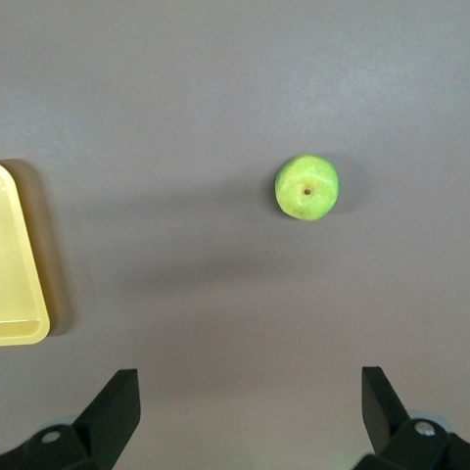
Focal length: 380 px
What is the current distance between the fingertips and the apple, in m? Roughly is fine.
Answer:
0.30 m
